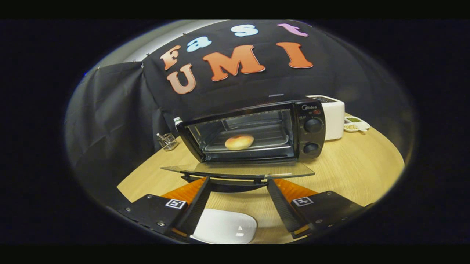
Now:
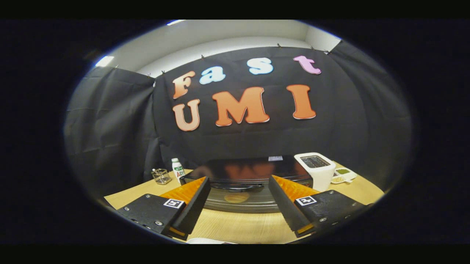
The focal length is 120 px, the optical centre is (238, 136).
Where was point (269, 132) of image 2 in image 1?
[268, 80]
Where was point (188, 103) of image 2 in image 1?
[181, 69]
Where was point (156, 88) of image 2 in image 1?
[146, 67]
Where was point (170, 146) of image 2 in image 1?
[173, 113]
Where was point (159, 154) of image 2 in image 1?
[165, 123]
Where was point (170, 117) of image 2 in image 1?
[166, 85]
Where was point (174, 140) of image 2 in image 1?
[176, 107]
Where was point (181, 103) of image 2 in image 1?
[174, 71]
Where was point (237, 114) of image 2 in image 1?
[232, 68]
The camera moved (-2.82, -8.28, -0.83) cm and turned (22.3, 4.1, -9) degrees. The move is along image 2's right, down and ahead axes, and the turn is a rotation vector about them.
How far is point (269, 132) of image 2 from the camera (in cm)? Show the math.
Match in image 1: (268, 80)
Lens distortion: too large to triangulate
Depth by eye ~ 79.6 cm
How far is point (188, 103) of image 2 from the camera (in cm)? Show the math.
Match in image 1: (181, 69)
Lens distortion: too large to triangulate
Depth by eye ~ 92.0 cm
